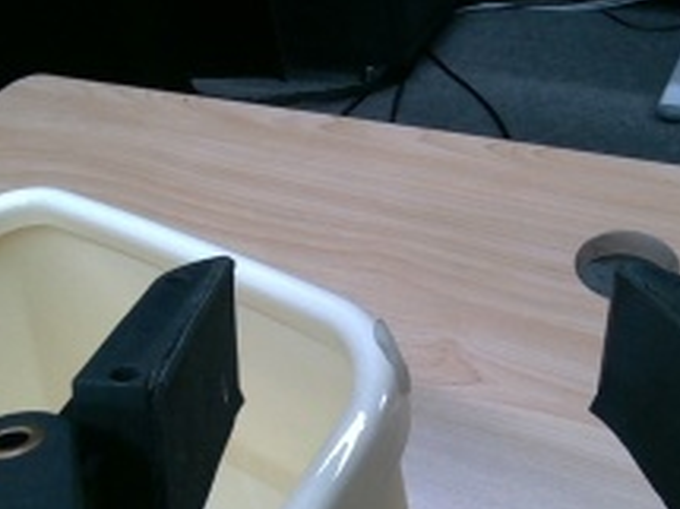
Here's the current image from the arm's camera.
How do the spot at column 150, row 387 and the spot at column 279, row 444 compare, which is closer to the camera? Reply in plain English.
Looking at the spot at column 150, row 387 and the spot at column 279, row 444, the camera sits closer to the spot at column 150, row 387.
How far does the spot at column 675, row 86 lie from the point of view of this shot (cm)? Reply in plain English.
Judging by eye, the spot at column 675, row 86 is 143.9 cm from the camera.
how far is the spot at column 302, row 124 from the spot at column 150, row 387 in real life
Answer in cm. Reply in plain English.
Straight-line distance, the spot at column 150, row 387 to the spot at column 302, row 124: 43.2 cm.
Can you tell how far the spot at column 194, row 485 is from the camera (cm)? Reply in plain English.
The spot at column 194, row 485 sits 8.1 cm from the camera.
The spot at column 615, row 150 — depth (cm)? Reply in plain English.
Along the camera's viewing axis, the spot at column 615, row 150 is 137.4 cm out.
